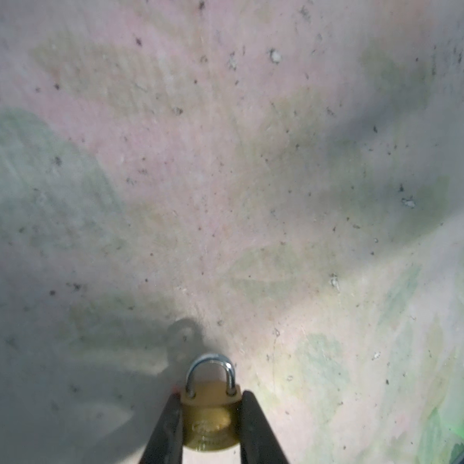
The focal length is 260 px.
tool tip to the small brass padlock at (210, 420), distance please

Approximately 0.8 centimeters.

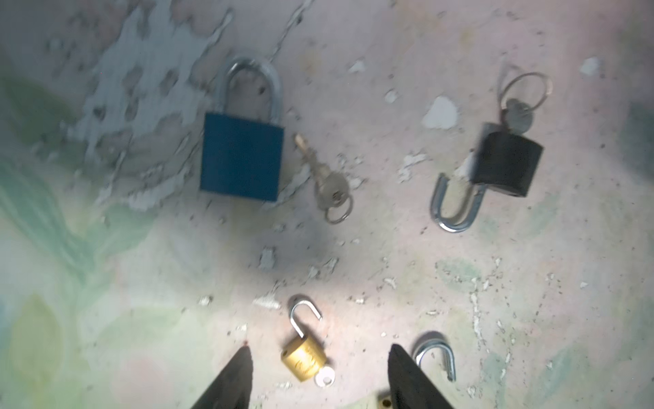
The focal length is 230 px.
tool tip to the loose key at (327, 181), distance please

Approximately 8.0 centimeters.

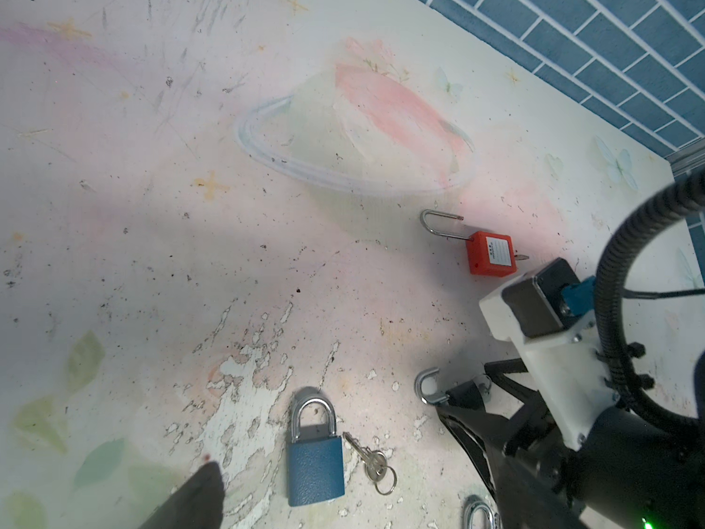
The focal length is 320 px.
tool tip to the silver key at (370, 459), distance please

Approximately 16.0 centimeters.

